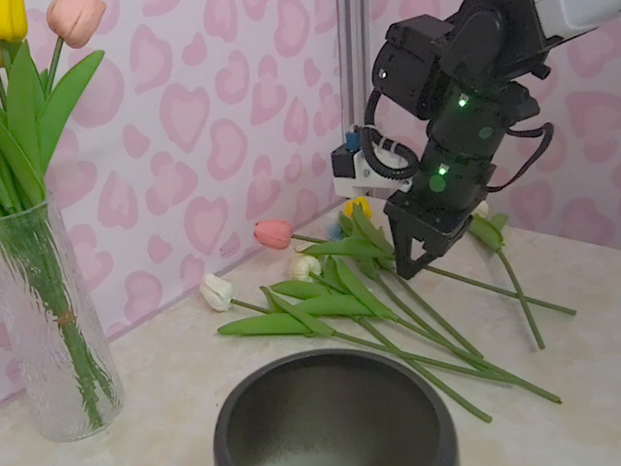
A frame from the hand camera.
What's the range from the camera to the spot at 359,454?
Roughly 19.5 cm
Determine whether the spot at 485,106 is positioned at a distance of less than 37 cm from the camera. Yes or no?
No
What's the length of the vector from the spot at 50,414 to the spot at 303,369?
Roughly 35.1 cm
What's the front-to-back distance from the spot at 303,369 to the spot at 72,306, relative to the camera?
Roughly 24.2 cm
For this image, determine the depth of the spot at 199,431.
Roughly 45.5 cm
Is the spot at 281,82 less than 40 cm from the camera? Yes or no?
No
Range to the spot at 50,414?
Roughly 44.0 cm
